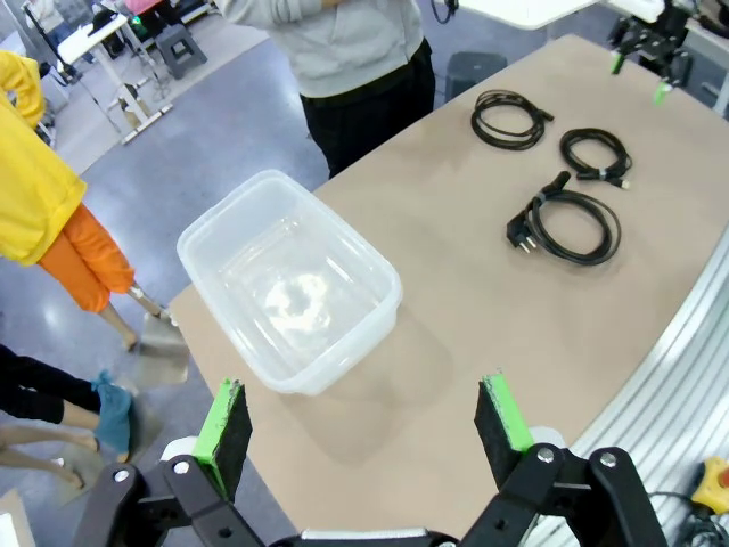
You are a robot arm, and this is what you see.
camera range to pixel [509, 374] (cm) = 51.8
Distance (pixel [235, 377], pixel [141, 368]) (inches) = 57.1
